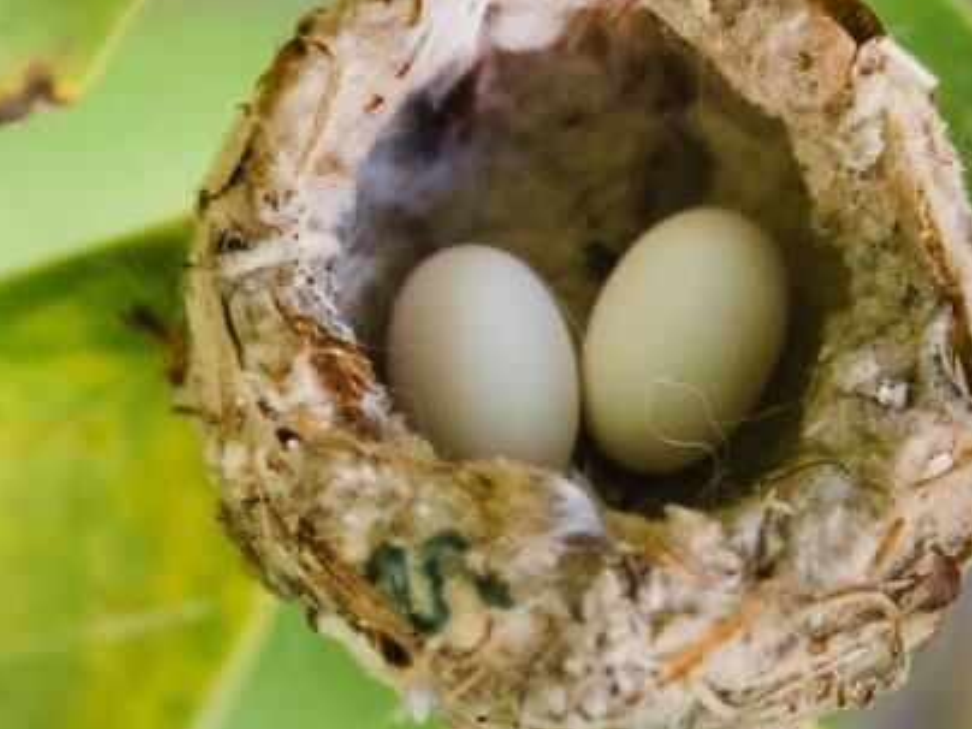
Input: The white egg @ column 684, row 340 — how wide is it in reality? Answer in a sentence.
Output: My estimate is 0.9 centimeters.
Input: What's the end-to-end length of the white egg @ column 684, row 340? Tell me briefly.
Output: About 1.3 centimeters.
